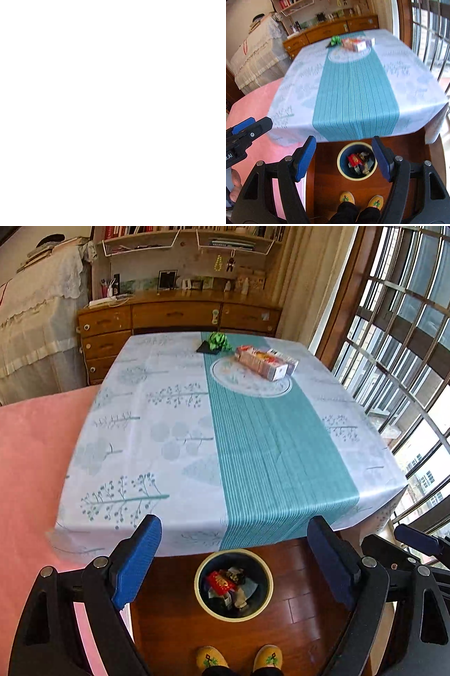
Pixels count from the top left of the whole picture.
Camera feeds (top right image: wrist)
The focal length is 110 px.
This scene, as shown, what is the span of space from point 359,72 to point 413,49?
93.5 cm

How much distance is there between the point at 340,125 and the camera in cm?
27.1

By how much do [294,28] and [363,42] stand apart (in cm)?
125.1

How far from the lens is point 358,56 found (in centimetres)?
40.3

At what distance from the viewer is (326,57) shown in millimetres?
484

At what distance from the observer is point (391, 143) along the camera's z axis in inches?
30.67

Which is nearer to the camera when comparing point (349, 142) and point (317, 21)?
point (349, 142)

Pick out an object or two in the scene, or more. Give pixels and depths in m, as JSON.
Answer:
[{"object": "round bin", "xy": [341, 170], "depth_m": 0.589}, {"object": "colourful carton", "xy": [356, 44], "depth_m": 0.403}, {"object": "red wrapper", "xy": [354, 159], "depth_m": 0.685}, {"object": "table", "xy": [416, 89], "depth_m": 0.245}]

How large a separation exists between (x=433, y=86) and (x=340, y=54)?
0.426 meters

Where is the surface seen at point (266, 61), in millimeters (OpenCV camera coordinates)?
(-1070, -732, 1159)

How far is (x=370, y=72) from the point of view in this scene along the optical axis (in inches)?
13.13

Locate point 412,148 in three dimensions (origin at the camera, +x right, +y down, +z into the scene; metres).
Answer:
(0.619, 0.313, 0.691)

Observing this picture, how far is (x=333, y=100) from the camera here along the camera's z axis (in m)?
0.314

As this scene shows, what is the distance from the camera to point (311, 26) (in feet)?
3.775

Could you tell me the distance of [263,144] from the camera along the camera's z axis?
513 millimetres

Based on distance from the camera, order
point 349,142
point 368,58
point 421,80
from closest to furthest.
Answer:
point 421,80 < point 368,58 < point 349,142

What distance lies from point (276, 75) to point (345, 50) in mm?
1397

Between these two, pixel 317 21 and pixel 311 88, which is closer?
pixel 311 88
